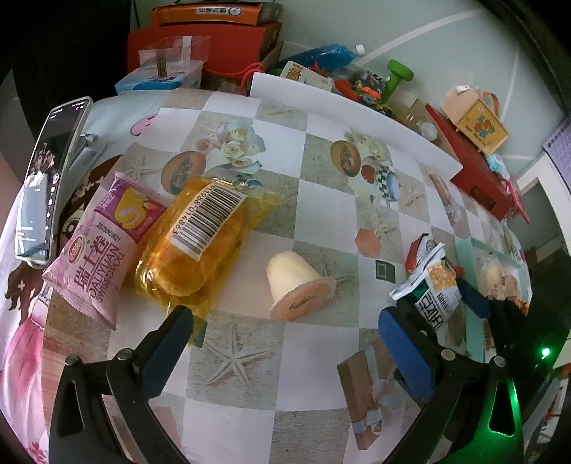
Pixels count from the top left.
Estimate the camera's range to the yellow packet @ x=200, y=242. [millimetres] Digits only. 113
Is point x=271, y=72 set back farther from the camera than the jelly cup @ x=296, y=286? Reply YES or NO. YES
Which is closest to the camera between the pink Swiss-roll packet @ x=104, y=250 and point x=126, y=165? pink Swiss-roll packet @ x=104, y=250
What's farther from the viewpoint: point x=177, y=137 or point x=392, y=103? point x=392, y=103
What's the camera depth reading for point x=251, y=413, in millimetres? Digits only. 116
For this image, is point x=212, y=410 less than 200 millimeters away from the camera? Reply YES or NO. YES
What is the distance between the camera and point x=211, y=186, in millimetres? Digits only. 124
